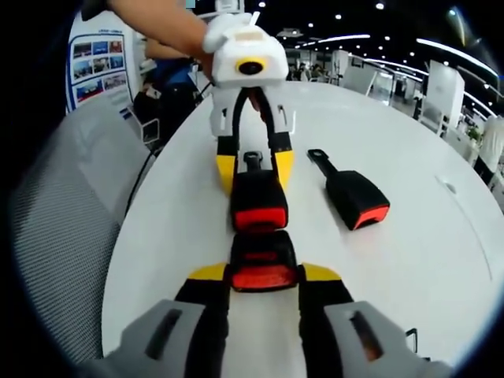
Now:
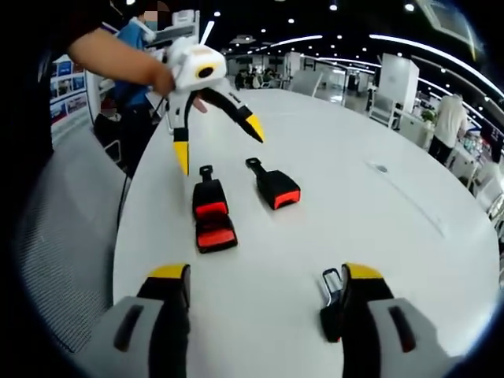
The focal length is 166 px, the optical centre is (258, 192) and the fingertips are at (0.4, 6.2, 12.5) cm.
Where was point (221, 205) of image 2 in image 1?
[278, 214]
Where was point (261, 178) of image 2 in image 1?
[334, 181]
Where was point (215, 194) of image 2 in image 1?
[268, 194]
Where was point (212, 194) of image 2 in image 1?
[263, 193]
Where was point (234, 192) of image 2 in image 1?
[292, 189]
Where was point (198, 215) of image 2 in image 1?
[239, 224]
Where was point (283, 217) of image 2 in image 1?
[361, 242]
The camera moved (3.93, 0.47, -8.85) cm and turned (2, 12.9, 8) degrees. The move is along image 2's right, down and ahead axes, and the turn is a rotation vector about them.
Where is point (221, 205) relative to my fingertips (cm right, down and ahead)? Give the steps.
Match in image 1: (278, 214)
Lens distortion: small
Without the rotation = (278, 214) rotated by (-2, -12.9, -8) degrees = (244, 219)
Parallax in x = 244 - 221 = 23 px
Pixels from centre = 244 - 258 = -14 px
Depth = (focal length * move right - pixels from centre * move ahead) / parallax = (166 * 3.93 - (-14) * (-8.85)) / 23 = (652.38 - 123.9) / 23 = 528.48 / 23 = 23.0 cm
Right of the camera = (x - centre x) * depth / focal length = (221 - 258) * 23.0 / 166 = -5.1 cm
Down from the camera = (y - centre y) * depth / focal length = (205 - 192) * 23.0 / 166 = 1.8 cm
Offset = (right, down, depth) - fingertips = (-5.1, 1.8, 23.0) - (0.4, 6.2, 12.5) = (-5.5, -4.4, 10.5) cm
Is that point where the fingertips would close? no
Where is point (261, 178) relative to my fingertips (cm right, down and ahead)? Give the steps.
Match in image 1: (334, 181)
Lens distortion: too large to triangulate
Depth by eye: about 27.7 cm
Right of the camera = (x - centre x) * depth / focal length = (261 - 258) * 27.7 / 166 = 0.5 cm
Down from the camera = (y - centre y) * depth / focal length = (178 - 192) * 27.7 / 166 = -2.3 cm
Offset = (right, down, depth) - fingertips = (0.5, -2.3, 27.7) - (0.4, 6.2, 12.5) = (0.1, -8.5, 15.2) cm
Is that point where the fingertips would close? no
